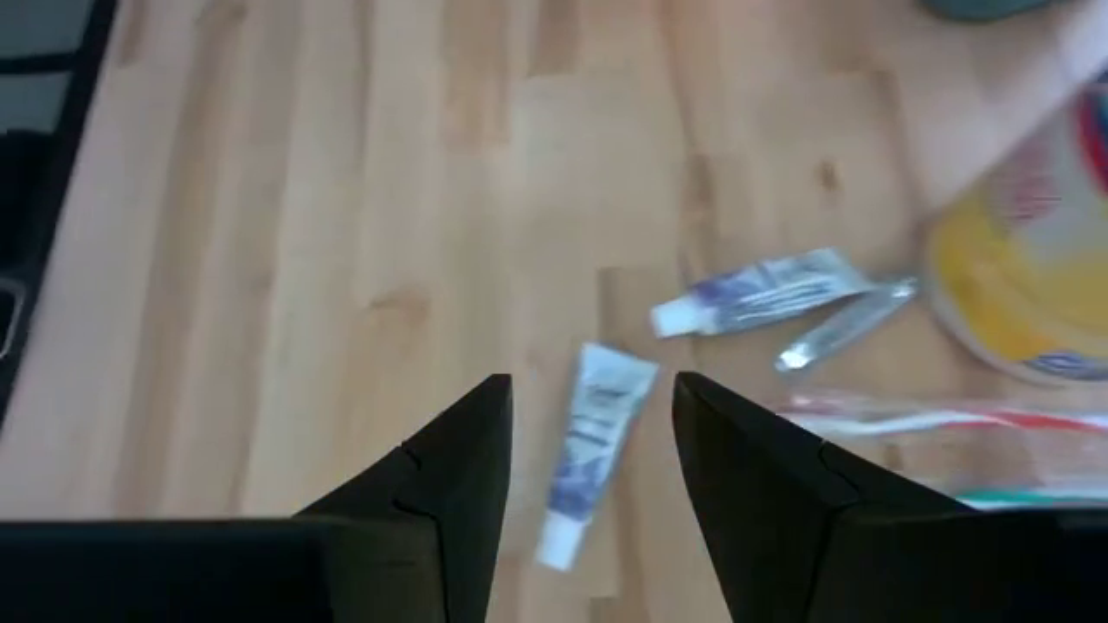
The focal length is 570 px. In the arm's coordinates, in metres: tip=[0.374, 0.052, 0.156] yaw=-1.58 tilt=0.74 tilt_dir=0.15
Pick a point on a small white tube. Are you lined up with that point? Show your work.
Small white tube: at (591, 445)
Going straight down, the gripper lands at: (623, 475)
Offset right in the image ~ -0.013 m
Offset up in the image ~ 0.013 m
Image right, in the arm's axes = (cos(yaw), sin(yaw)) = (cos(-1.58), sin(-1.58)) = (-0.009, -1.000)
Image up, in the arm's axes = (-sin(yaw), cos(yaw)) = (1.000, -0.009)
Move = offset right * image right + offset up * image up = -0.013 * (-0.009, -1.000) + 0.013 * (1.000, -0.009) = (0.013, 0.013) m
Target = tip + move = (0.374, 0.052) + (0.013, 0.013) = (0.387, 0.065) m
Distance to move = sqrt(0.013**2 + 0.013**2) = 0.018 m
Lined up (within 0.02 m)? 0.018 < 0.02, so yes
